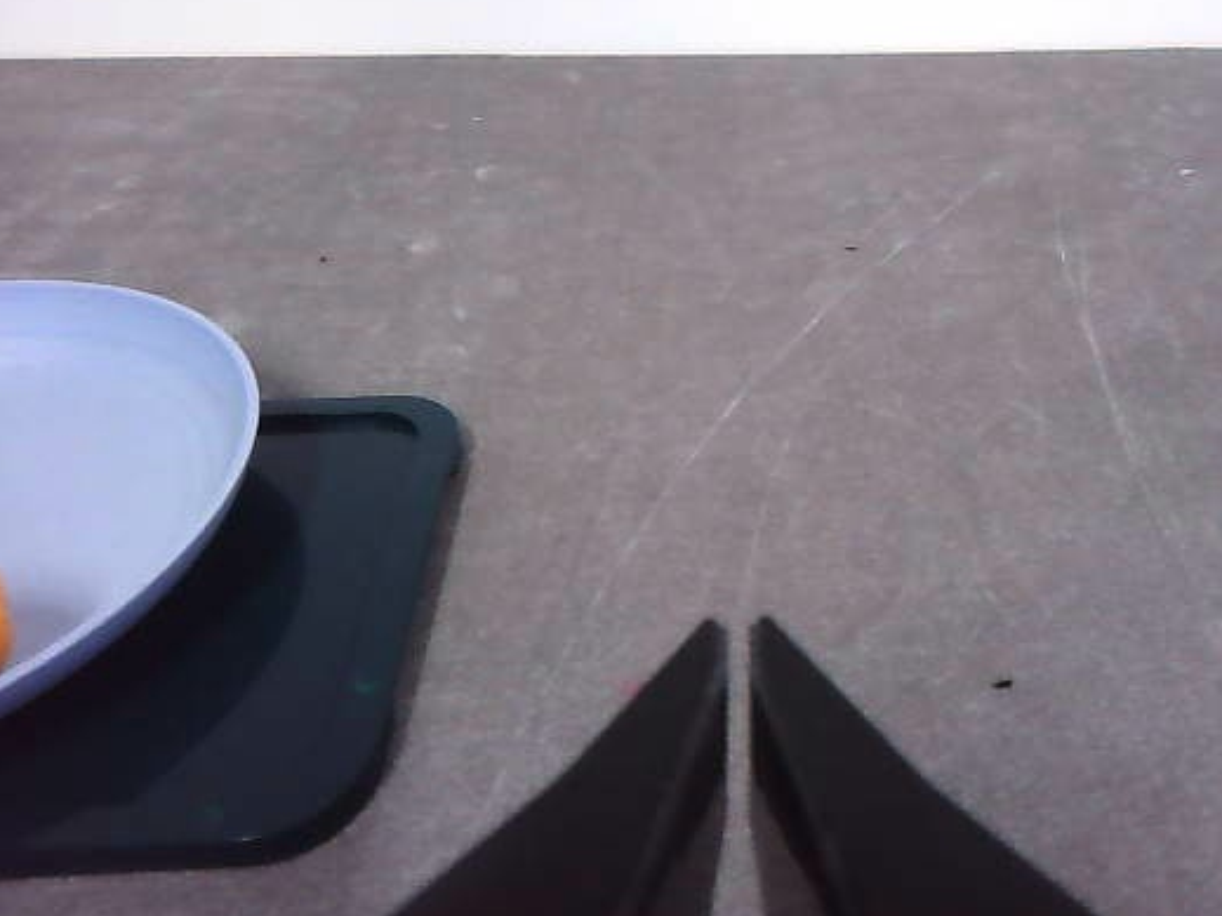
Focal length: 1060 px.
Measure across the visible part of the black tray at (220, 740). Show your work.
Real size ~ 15.0 cm
Edges: (74, 872), (462, 438)
Size in the image = sqrt((462 - 74)**2 + (872 - 438)**2) = 582 px
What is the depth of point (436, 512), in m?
0.306
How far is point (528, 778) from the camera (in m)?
0.240
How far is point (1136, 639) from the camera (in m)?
0.278
